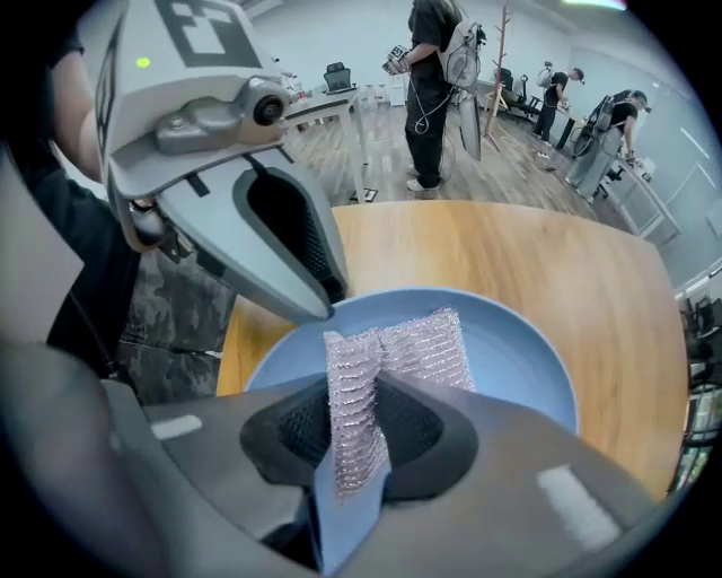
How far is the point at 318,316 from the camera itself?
8.9 cm

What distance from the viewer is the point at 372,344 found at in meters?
0.111

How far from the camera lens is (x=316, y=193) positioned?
109mm

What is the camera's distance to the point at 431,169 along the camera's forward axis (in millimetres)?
1073

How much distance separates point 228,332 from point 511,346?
0.255 metres

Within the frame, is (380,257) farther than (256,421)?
Yes

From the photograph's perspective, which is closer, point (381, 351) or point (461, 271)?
point (381, 351)

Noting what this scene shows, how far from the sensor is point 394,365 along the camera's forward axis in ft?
0.360

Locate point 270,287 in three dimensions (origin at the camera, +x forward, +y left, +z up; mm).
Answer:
(69, 40, 1)

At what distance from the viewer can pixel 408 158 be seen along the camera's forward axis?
57.38 inches

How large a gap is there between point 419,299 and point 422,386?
5.6cm

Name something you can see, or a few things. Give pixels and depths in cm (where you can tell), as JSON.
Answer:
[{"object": "blue plate", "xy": [520, 373]}, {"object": "scrubber", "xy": [417, 346], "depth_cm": 11.3}]

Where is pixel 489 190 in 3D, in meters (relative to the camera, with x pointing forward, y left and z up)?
(1.138, -1.078, 0.843)

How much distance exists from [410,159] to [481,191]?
0.767m

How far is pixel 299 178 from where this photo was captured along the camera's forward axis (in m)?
0.097

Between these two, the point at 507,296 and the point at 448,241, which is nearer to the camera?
the point at 507,296

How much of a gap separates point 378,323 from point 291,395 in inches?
2.90

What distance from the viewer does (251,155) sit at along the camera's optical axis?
69 mm
